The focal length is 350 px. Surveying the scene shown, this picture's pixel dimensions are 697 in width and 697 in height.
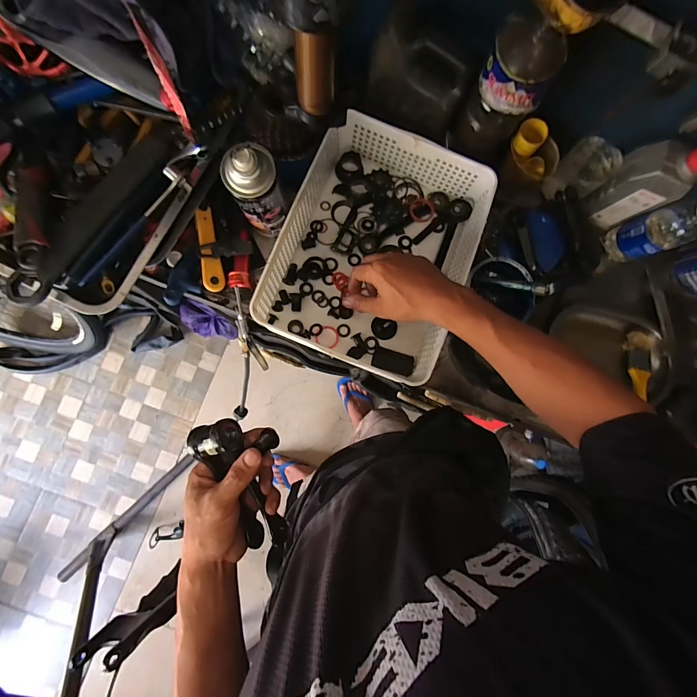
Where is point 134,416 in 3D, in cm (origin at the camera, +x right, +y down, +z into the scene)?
(-80.0, 25.6, 131.9)

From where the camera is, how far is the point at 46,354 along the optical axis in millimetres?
1307

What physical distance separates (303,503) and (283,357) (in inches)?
16.31

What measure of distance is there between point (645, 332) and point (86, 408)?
164.2 centimetres

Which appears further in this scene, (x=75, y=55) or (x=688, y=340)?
(x=688, y=340)

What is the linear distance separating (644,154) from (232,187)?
0.553 meters

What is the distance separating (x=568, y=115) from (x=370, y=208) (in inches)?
11.66

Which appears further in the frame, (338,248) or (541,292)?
(338,248)

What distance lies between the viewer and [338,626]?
0.808ft

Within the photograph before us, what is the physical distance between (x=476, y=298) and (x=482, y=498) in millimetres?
264

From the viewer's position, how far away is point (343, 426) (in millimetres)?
1358

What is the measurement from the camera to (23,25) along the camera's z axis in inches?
15.44

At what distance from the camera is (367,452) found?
1.842 feet

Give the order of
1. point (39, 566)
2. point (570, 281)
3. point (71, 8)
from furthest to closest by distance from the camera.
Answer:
point (39, 566), point (570, 281), point (71, 8)

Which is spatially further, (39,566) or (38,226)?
(39,566)

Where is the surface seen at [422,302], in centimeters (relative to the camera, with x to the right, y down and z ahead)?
(8.4, -5.2, 40.2)

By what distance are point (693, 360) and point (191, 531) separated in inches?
31.97

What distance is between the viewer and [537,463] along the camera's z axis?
1.133 m

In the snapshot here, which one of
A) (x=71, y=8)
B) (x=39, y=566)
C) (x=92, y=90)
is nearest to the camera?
(x=71, y=8)

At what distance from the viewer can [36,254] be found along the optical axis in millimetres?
398

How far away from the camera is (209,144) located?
477 mm

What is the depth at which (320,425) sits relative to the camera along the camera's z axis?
4.480ft

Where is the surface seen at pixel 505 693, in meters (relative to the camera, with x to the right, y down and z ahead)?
(0.072, 0.157, 0.161)
